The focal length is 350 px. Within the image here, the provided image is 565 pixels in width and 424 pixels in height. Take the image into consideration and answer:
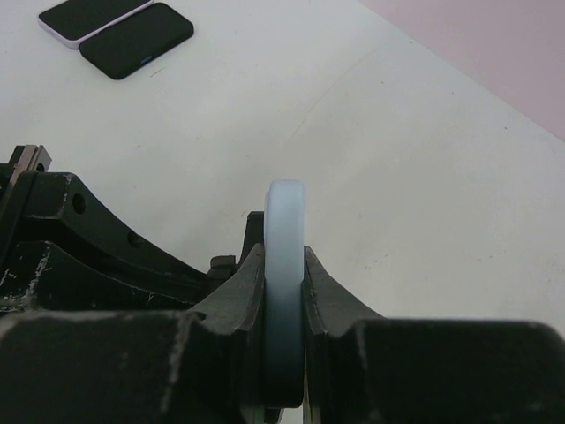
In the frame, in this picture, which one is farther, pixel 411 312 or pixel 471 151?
pixel 471 151

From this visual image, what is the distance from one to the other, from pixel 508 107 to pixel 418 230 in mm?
321

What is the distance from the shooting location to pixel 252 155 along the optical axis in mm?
443

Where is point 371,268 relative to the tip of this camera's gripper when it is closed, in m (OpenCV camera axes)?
(0.101, 0.046, 0.258)

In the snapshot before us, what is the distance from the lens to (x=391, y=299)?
15.54 inches

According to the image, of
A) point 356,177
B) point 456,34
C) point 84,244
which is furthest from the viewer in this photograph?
point 456,34

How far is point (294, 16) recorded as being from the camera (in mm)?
576

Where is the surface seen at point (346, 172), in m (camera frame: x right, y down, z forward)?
(0.080, -0.055, 0.459)

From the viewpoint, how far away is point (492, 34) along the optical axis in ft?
1.76

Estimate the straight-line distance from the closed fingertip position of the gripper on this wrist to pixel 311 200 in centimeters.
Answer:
28.5

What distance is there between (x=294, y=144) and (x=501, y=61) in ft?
1.26

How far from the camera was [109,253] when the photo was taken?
0.14 m

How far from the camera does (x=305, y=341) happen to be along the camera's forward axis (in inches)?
3.95

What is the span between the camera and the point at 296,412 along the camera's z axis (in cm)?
32.7

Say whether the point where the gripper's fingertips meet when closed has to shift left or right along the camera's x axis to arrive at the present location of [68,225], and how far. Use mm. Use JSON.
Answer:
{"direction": "left", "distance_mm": 79}

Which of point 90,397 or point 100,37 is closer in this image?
point 90,397

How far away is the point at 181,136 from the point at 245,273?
36.7 centimetres

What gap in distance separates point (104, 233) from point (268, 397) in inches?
3.75

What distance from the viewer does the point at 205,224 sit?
0.39 m

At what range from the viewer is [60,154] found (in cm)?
39.7

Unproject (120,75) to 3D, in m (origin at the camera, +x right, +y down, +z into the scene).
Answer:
(-0.220, -0.184, 0.453)

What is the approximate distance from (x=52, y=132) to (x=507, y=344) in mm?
493

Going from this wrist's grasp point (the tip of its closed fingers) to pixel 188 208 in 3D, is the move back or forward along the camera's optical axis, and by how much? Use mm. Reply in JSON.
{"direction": "forward", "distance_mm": 247}

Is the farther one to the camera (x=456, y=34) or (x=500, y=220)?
(x=456, y=34)

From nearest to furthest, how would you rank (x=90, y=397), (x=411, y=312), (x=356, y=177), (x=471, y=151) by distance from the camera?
(x=90, y=397) < (x=411, y=312) < (x=356, y=177) < (x=471, y=151)

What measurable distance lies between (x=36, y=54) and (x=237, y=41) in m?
0.27

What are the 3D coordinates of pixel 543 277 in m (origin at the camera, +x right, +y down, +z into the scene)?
(0.335, 0.083, 0.445)
